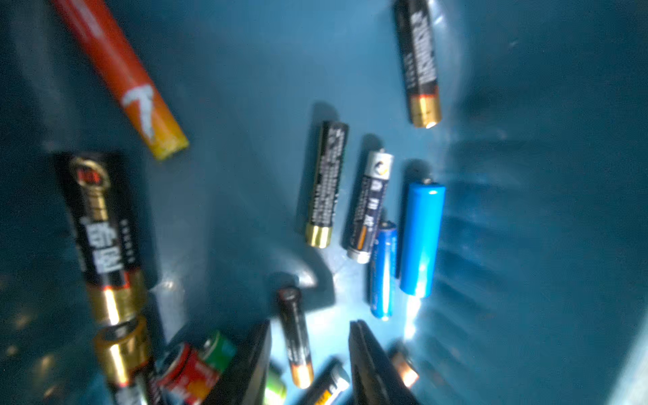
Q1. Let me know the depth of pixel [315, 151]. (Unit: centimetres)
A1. 8.6 centimetres

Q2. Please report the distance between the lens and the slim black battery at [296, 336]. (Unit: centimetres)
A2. 9.5 centimetres

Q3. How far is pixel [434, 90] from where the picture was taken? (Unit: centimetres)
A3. 8.7 centimetres

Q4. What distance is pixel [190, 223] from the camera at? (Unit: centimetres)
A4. 7.8 centimetres

